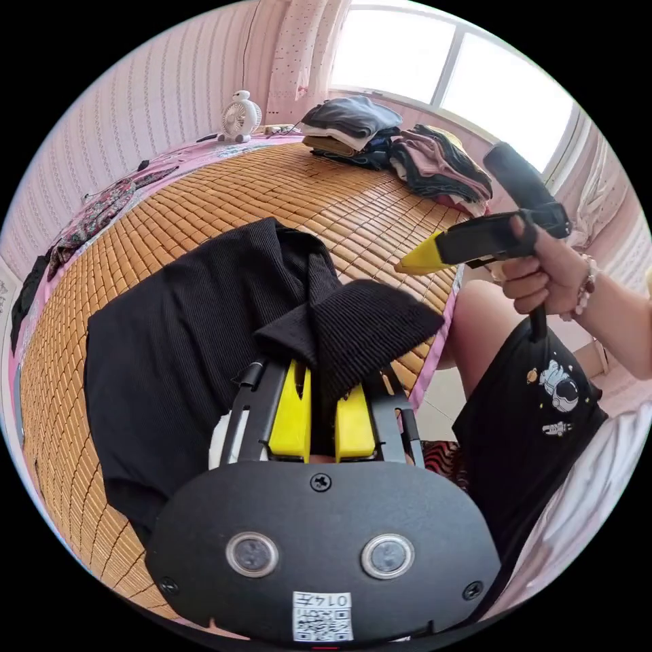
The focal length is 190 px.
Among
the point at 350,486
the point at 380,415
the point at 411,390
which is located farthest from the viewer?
the point at 411,390

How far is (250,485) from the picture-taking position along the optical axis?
0.042m

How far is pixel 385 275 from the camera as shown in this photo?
28.4 cm

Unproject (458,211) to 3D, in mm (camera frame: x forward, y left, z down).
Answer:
(485, -448, -413)

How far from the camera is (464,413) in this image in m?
0.234

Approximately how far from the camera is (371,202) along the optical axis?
395mm

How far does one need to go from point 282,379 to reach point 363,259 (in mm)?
261

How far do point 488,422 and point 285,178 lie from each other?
0.671m

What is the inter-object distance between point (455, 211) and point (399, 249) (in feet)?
1.386

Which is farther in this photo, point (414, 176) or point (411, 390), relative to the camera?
point (414, 176)

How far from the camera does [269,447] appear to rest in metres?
0.061

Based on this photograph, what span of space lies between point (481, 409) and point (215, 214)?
0.587m

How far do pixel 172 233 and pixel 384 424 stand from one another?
1.518ft

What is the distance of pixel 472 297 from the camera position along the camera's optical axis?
0.293 m

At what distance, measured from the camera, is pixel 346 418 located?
7.1 centimetres

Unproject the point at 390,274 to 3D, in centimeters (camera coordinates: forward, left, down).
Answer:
(28.6, -9.9, -9.1)

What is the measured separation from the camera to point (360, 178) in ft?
1.530

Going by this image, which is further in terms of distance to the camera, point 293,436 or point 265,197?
point 265,197

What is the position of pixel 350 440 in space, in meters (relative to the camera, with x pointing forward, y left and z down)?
(0.063, -0.009, 0.039)

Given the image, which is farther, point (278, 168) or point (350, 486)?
point (278, 168)

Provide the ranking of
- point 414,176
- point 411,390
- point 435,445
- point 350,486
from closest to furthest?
1. point 350,486
2. point 411,390
3. point 435,445
4. point 414,176

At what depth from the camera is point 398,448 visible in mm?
58

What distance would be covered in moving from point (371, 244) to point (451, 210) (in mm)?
439
